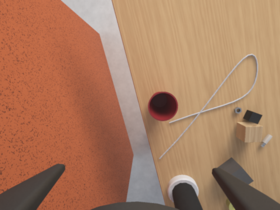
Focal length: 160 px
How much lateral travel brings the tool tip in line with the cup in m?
right 0.062 m
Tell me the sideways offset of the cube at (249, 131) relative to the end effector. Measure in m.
right 0.276 m
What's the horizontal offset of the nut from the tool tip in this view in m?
right 0.268 m
